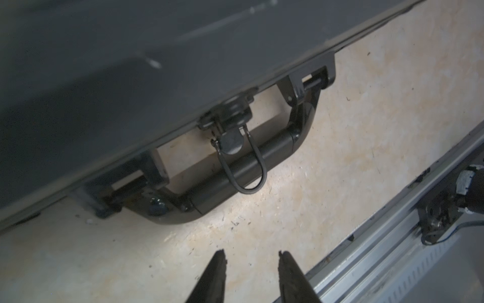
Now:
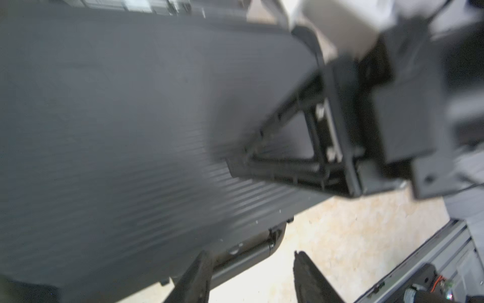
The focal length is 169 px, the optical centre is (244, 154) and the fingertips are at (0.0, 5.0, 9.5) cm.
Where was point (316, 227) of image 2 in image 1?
[357, 106]
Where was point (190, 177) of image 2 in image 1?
out of view
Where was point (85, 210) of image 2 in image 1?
out of view
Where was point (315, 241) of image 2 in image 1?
[355, 125]
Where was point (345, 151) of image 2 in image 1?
out of view
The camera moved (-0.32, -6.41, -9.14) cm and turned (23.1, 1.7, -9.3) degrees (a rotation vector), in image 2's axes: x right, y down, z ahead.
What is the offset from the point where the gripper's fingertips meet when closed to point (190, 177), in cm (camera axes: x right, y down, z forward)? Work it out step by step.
In image 1: out of view, so can't triangulate
Depth: about 12.8 cm
Right of the camera = (x - centre x) * depth / focal length = (190 - 244) * 12.8 / 169 = -4.1 cm
Down from the camera = (y - centre y) * depth / focal length = (177 - 154) * 12.8 / 169 = 1.7 cm
Offset = (right, down, depth) - fingertips = (-4.1, 1.7, 12.8) - (0.0, 5.0, 9.5) = (-4.1, -3.3, 3.3) cm
Between the fingers? no
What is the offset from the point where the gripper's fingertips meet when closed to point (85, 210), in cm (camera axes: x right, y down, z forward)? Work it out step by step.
In image 1: out of view, so can't triangulate
Depth: about 10.5 cm
Right of the camera: about -9.9 cm
Down from the camera: about 3.2 cm
Offset = (right, down, depth) - fingertips = (-9.9, 3.2, 10.5) - (0.0, 5.0, 9.5) = (-9.9, -1.8, 1.0) cm
Between the fingers? no
